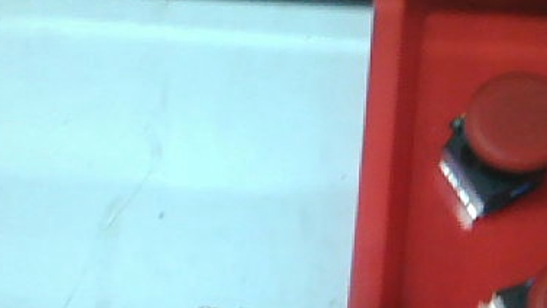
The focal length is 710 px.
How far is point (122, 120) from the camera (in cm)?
35.3
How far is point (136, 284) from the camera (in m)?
0.336
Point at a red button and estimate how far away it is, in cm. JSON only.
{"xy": [520, 114], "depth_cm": 25.6}
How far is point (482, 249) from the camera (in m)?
0.323
